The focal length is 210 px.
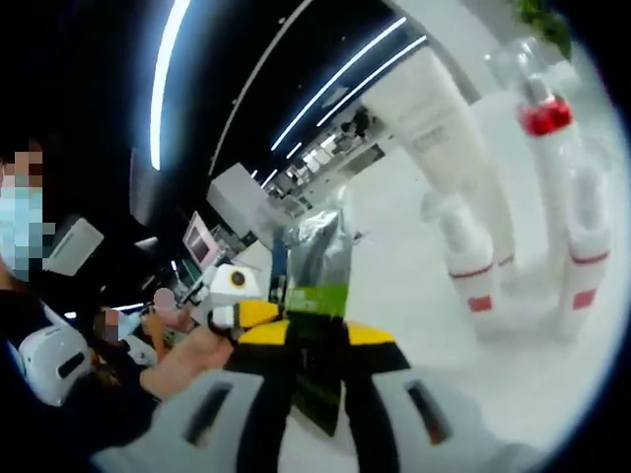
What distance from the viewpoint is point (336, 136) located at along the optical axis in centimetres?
487.9

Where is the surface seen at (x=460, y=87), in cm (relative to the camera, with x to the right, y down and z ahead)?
(163.1, -163.0, 142.1)

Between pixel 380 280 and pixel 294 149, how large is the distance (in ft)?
17.955

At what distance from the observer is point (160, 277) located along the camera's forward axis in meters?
4.808

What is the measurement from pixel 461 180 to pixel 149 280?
6942mm

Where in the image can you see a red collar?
(548, 118)

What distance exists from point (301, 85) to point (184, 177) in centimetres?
315.7

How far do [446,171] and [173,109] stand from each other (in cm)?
314.3

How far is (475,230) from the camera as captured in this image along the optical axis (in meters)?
0.077

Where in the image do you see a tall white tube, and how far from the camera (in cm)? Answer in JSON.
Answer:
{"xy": [444, 128], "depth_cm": 8.9}

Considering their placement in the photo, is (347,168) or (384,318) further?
(347,168)

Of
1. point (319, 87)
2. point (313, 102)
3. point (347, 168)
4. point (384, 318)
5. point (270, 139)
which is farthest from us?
point (270, 139)

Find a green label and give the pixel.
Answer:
(317,298)

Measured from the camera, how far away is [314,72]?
322.1 centimetres

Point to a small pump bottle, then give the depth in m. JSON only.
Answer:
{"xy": [463, 257], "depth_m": 0.081}

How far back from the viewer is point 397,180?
1.804 ft

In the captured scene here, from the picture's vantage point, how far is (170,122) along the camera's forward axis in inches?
82.44

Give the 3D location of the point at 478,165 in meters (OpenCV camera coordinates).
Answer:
(0.095, -0.040, 0.087)

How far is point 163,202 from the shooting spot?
81.8 cm

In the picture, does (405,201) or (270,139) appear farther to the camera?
(270,139)

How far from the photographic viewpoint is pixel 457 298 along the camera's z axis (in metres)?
0.156
